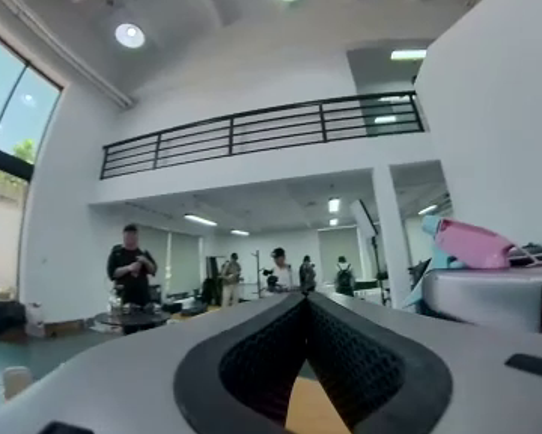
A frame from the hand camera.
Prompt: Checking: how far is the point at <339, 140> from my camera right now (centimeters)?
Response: 267 cm.

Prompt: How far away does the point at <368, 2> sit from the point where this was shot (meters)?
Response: 2.85 m.

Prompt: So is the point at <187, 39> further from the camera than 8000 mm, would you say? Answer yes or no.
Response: No.

